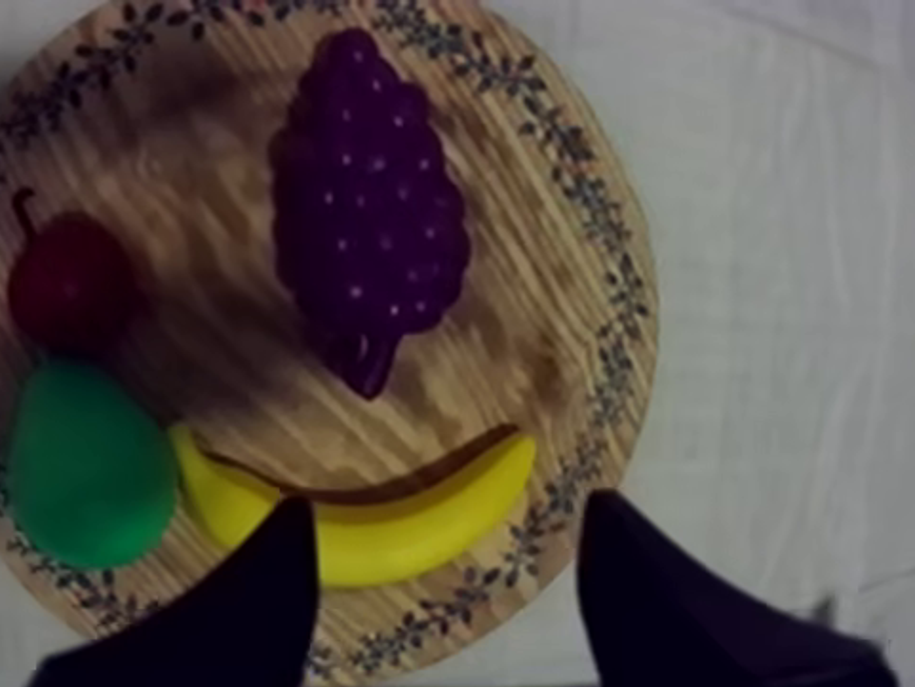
(1) What distance separates the board from the camera?
Solution: around 13.2in
(2) Find the distance between the grapes and the camera.
Solution: around 10.0in
(3) How broad is the grapes?
Solution: around 2.9in
